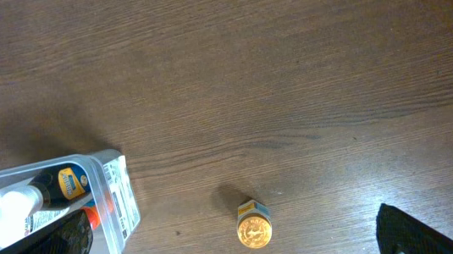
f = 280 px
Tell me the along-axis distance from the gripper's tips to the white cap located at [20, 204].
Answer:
Approximately 12.9cm.
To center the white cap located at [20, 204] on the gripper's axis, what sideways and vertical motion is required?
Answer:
You'd move 19.1cm to the left and 10.4cm down.
